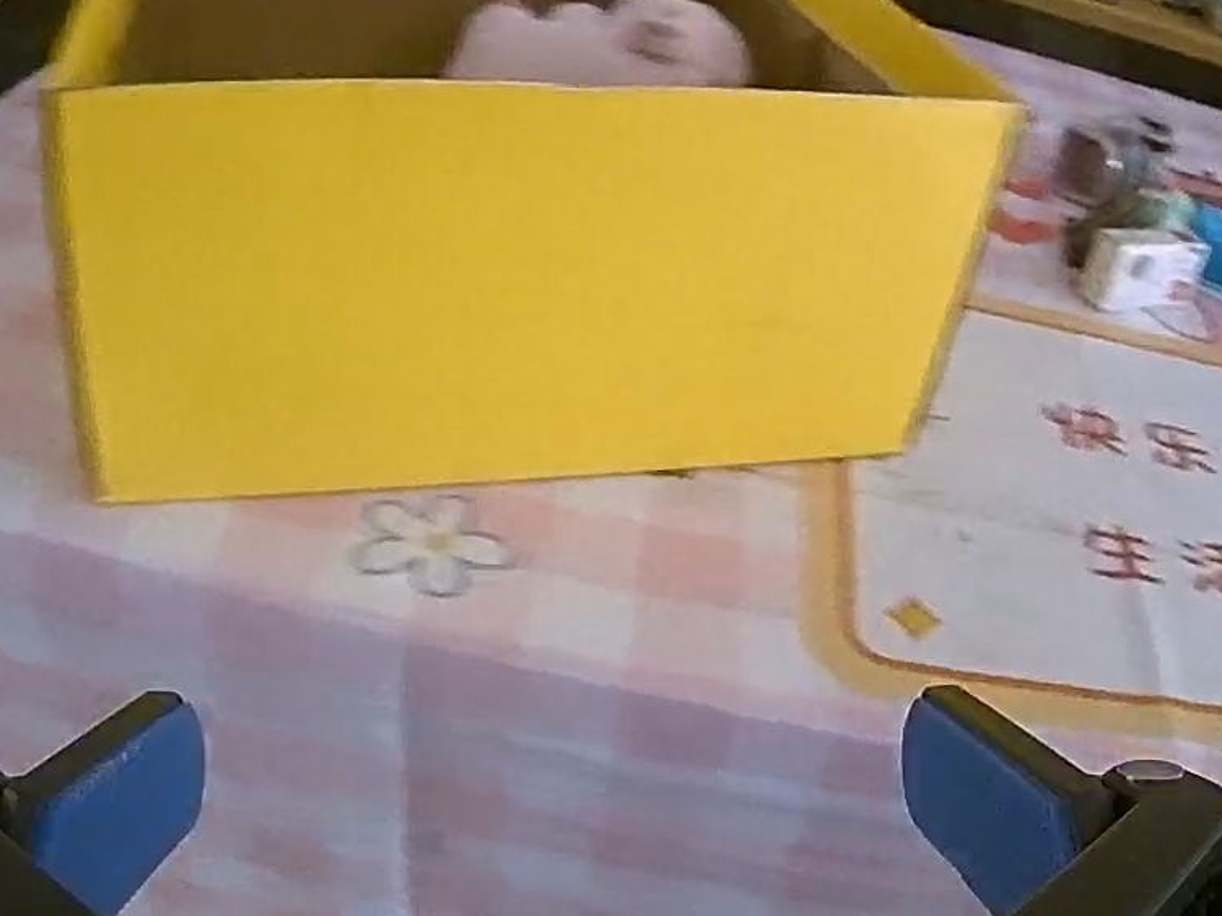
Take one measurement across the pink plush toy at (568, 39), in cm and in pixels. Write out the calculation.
Real size ≈ 10.1 cm
Edges: (458, 39), (744, 39)
Size in pixels = 744 - 458 = 286 px
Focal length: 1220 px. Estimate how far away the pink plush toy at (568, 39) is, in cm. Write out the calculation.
Distance = focal length · real size / size in pixels = 1220 · 10.1 / 286 = 43.1 cm
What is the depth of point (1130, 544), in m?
0.347
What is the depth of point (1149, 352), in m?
0.441
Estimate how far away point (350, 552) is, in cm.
30.6
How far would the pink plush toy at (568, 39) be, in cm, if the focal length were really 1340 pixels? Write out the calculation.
Distance = focal length · real size / size in pixels = 1340 · 10.1 / 286 = 47.3 cm
